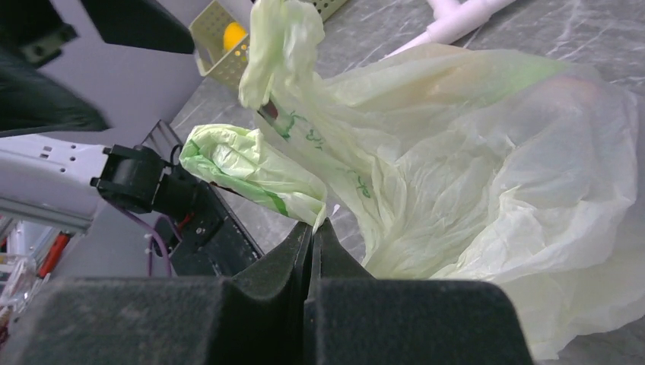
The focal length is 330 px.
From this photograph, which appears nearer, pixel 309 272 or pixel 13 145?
pixel 309 272

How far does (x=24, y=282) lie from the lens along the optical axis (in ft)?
2.456

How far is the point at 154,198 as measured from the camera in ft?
1.632

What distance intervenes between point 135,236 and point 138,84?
32.1 cm

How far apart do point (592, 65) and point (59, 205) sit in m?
0.951

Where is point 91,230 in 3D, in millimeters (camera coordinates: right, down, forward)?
(-537, 111, 741)

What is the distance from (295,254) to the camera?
97mm

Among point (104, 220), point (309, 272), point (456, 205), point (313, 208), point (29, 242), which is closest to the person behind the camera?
point (309, 272)

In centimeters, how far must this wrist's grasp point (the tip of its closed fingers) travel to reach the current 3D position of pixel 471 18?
36.1

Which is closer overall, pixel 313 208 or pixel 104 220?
pixel 313 208

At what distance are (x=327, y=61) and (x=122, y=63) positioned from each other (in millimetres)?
434

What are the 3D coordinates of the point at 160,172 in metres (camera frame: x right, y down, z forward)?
(-0.254, -0.012, 0.498)

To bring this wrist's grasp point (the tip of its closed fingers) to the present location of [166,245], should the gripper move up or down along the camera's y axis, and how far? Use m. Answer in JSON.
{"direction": "down", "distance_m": 0.090}

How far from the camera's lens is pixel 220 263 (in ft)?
1.579

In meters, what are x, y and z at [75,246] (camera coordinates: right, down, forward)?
(-0.581, 0.151, 0.750)

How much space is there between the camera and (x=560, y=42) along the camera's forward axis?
34.6 cm

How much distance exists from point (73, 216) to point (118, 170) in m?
0.404

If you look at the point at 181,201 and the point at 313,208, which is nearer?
the point at 313,208

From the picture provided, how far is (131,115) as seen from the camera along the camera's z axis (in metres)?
0.717

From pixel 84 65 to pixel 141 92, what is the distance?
0.356 ft

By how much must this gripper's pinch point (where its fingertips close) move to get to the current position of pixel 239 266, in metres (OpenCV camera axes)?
(-0.117, 0.100, 0.309)

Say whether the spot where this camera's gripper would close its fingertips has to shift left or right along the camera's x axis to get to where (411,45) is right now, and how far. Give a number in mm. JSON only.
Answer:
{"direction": "right", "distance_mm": 111}

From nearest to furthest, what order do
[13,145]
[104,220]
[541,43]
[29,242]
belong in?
1. [541,43]
2. [13,145]
3. [104,220]
4. [29,242]

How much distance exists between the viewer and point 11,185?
64.3 centimetres

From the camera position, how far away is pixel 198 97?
0.713m

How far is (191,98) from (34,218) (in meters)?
0.406

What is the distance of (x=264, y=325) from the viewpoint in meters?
0.048
